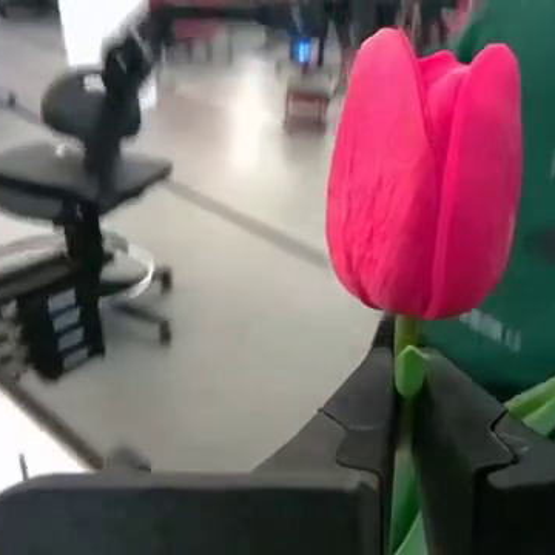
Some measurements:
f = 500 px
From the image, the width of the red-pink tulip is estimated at 1.3 inches.
